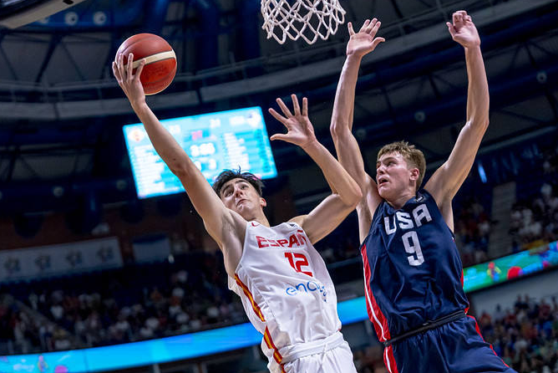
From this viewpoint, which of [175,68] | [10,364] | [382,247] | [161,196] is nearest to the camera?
[382,247]

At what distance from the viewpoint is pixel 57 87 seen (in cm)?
1772

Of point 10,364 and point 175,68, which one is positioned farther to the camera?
point 10,364

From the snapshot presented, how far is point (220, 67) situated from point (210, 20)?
134cm

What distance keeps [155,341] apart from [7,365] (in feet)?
11.1

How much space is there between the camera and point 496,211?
811 inches

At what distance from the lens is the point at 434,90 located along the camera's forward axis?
2174cm

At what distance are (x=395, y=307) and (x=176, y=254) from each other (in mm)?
17383

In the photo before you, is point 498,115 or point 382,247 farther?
point 498,115

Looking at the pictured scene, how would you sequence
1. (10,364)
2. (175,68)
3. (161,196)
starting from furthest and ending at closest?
(161,196) > (10,364) > (175,68)

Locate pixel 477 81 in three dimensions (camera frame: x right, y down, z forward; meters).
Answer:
(1.01, -0.53, 3.86)

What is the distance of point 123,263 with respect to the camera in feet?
67.8

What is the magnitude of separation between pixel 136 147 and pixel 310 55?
5.45m

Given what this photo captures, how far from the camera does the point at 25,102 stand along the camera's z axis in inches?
687

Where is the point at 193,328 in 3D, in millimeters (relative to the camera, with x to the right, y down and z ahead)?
(-2077, 3436, 18205)

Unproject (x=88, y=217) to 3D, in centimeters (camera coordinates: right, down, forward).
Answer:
(-508, 84, 2005)

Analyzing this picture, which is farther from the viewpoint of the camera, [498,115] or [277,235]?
[498,115]

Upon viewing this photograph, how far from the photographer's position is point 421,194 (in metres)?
3.83

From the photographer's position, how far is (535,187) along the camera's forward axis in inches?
789

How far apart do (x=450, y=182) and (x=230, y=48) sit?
54.1 ft

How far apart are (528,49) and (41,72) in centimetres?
1305

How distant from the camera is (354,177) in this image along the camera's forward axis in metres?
4.01

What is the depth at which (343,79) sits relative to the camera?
4.02m
